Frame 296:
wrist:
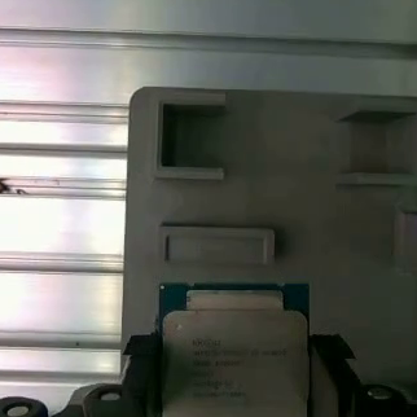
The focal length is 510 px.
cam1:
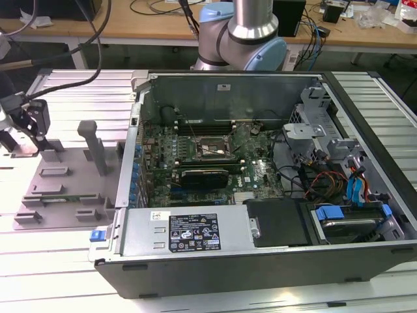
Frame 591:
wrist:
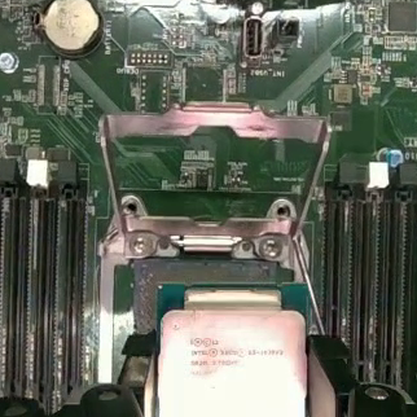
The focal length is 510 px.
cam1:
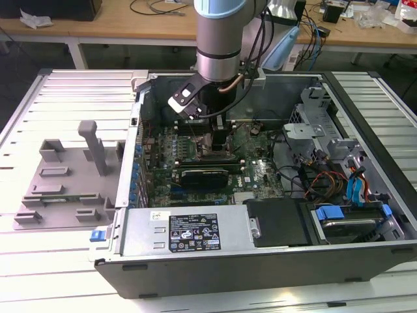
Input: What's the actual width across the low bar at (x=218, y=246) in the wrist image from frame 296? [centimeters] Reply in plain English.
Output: Maybe 1.8 centimeters.
